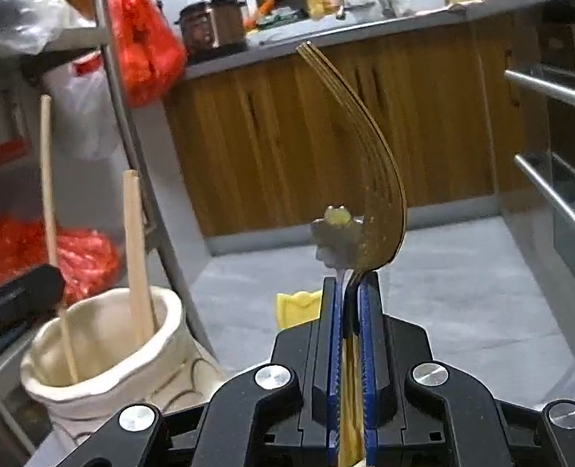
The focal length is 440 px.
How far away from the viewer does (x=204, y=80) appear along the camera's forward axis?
1578 mm

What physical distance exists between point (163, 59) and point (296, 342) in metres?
1.48

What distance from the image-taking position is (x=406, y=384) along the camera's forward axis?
0.264ft

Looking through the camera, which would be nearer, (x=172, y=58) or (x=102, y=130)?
(x=102, y=130)

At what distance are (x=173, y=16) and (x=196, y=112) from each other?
0.55 m

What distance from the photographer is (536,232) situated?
1.02 metres

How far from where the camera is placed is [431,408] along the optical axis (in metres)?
0.08

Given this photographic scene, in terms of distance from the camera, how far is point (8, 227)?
0.65 metres

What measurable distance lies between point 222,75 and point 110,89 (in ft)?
2.61

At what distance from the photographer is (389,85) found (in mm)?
1439

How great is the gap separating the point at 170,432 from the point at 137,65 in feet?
4.76

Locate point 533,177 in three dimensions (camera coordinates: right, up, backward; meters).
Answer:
(0.516, 0.110, -0.820)

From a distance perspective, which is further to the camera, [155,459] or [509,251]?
[509,251]

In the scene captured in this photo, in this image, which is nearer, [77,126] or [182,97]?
[77,126]

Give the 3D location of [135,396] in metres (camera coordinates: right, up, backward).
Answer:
(-0.059, -0.062, -0.151)

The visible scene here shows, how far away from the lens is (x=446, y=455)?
0.07 m

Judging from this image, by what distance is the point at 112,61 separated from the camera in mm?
802

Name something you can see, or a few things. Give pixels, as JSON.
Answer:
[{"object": "gold fork", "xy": [385, 197]}]
